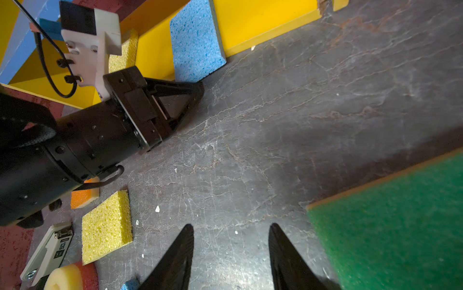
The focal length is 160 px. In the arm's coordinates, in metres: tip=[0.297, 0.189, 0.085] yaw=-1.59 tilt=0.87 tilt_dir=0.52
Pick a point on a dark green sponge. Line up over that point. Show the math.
Dark green sponge: at (400, 226)
Going straight down, the gripper lands at: (268, 216)
Gap right in the picture ≈ 0.088 m
Gap up in the picture ≈ 0.005 m (as if seen from straight overhead; perspective puts the point's pixel below the landing spot)
Picture right, in the arm's axes = (cos(yaw), sin(yaw)) = (cos(-1.59), sin(-1.59)) = (-0.019, -1.000)
Picture up, in the arm's axes = (-sin(yaw), cos(yaw)) = (1.000, -0.019)
Move = gap right · picture right + gap up · picture up = 0.088 · (-0.019, -1.000) + 0.005 · (1.000, -0.019) = (0.003, -0.088) m
Target = tip + move = (0.297, 0.189) + (0.003, -0.088) = (0.300, 0.101) m
Length of the move = √(0.003² + (-0.088)²) = 0.088 m
Lined up already (within 0.02 m)? 0.088 ≥ 0.02, so no
